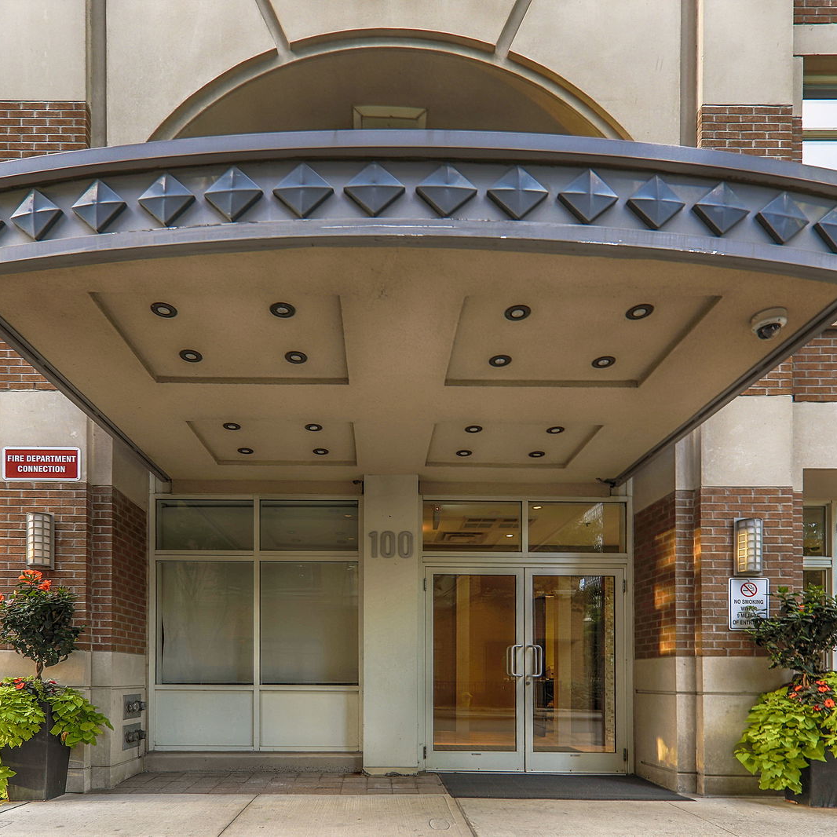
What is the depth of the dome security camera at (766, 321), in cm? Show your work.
Opposite edges: (750, 321), (787, 321)
True size ≈ 24.7 cm
Size in pixels = 787 - 750 = 37 px
Focal length ≈ 1000 px
Distance from the camera = focal length * true size / size in pixels = 1000 * 24.7 / 37 = 667.6 cm
